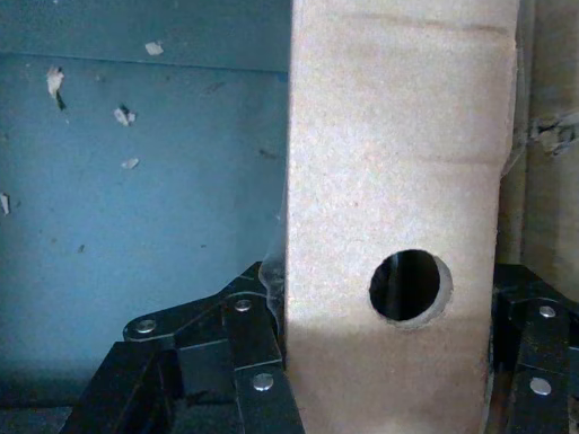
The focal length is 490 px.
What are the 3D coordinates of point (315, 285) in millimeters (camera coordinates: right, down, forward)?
(6, 16, 117)

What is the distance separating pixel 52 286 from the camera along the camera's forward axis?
269 mm

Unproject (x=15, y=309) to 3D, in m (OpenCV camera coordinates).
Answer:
(-0.140, 0.048, 0.272)

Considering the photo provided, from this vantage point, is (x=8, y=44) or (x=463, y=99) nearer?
(x=463, y=99)

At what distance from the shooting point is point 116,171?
10.21 inches

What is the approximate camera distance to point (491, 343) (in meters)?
0.120

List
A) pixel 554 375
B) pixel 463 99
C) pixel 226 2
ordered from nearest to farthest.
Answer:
pixel 554 375 < pixel 463 99 < pixel 226 2

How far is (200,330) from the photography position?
118 mm

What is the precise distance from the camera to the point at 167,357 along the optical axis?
0.109 metres

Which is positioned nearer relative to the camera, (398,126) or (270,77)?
(398,126)

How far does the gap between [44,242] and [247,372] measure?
0.206 meters

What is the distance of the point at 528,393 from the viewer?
0.084 m

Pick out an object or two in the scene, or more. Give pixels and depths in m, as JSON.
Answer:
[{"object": "box", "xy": [393, 159], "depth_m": 0.114}]

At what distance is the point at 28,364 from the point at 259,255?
5.27 inches

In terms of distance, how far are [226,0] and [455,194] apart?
15.9 cm

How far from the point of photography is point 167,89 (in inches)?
9.89

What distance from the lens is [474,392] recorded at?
11.9 cm

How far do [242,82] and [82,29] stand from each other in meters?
0.071
